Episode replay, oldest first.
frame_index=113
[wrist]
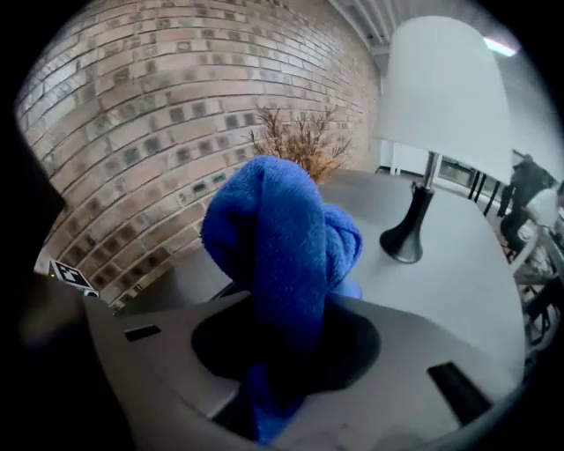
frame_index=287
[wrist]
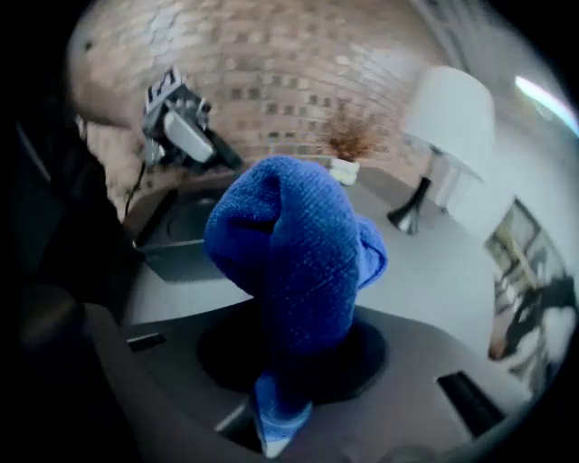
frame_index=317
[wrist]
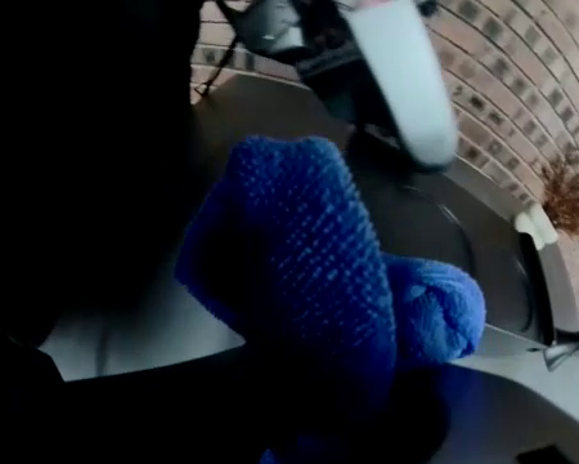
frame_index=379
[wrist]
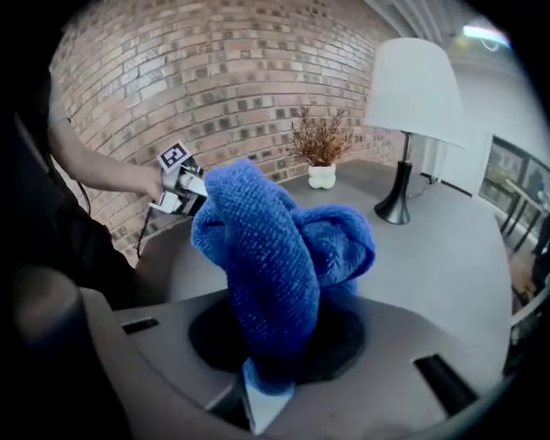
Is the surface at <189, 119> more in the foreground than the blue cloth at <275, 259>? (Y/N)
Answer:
N
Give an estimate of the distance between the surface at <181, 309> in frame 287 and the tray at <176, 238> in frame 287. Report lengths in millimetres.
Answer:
141 millimetres
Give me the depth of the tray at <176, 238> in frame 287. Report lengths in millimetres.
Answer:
213 millimetres
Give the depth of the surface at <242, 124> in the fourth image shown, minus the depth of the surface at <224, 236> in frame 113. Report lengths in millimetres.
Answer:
417 millimetres
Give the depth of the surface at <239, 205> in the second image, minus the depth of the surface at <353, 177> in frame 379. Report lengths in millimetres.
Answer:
-423 millimetres
